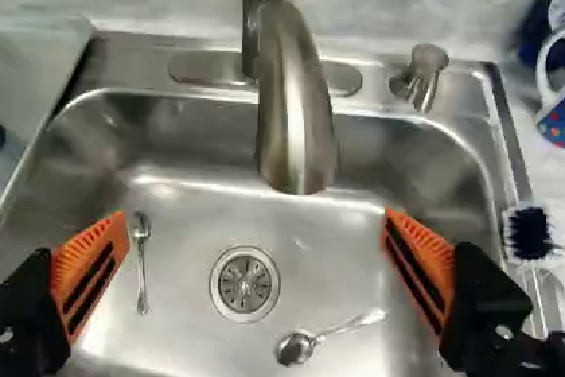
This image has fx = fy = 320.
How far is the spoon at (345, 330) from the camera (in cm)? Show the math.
Real size ~ 17.0 cm
Opposite edges: (276, 354), (384, 318)
Size in pixels = sqrt((384 - 276)**2 + (354 - 318)**2) = 114 px
Depth = focal length * real size / size in pixels = 320 * 17.0 / 114 = 47.7 cm
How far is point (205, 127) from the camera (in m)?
0.470
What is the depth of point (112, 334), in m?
0.488
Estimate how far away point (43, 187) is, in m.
0.409
